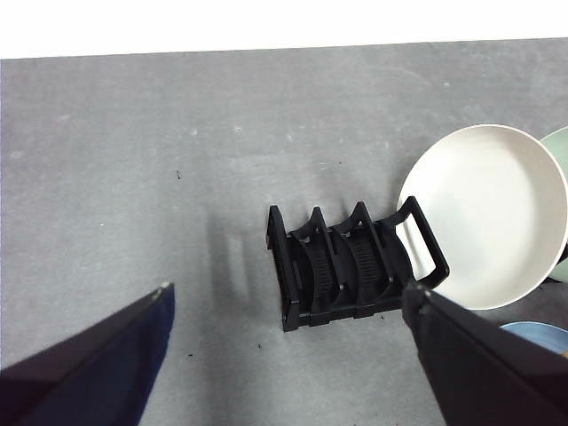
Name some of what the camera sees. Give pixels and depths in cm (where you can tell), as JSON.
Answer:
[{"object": "cream-white plate", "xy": [484, 217], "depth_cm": 45.2}, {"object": "rack", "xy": [342, 267]}]

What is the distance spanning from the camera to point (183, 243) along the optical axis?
0.509 meters

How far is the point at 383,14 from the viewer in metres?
0.774

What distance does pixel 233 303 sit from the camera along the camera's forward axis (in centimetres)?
47.1

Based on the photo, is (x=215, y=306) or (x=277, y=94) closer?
(x=215, y=306)

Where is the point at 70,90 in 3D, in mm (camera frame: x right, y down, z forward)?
(-354, -199, 652)

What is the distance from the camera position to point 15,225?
0.501m

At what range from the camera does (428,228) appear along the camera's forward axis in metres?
0.465

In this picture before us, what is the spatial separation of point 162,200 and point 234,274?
150 mm

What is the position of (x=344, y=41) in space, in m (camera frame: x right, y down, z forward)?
(0.107, -0.342, 0.802)

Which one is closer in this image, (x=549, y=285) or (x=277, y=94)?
(x=549, y=285)

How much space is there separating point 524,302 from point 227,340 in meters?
0.370

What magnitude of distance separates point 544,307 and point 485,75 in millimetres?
476

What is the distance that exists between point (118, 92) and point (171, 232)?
11.47 inches

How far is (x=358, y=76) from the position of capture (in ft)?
2.456

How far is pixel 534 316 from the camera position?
0.498m

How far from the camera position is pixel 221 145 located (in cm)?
61.4

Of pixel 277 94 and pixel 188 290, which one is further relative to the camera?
pixel 277 94
